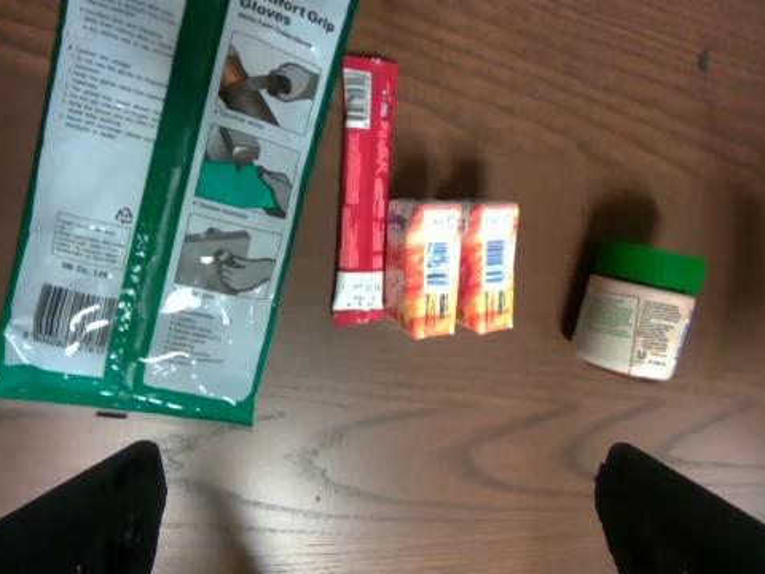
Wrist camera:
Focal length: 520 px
> How far past the fingertips, in the pointing direction, is the green packet at pixel (190, 88)?
20.7 centimeters.
> Is the gripper lined up with the green packet at pixel (190, 88) to within 5 centimeters? Return a boolean.
false
> Looking down from my wrist, is the jar off to my left? Return a boolean.
false
> fingertips to the jar, forward component along the gripper's axis only?
22.0 centimeters along the approach axis.
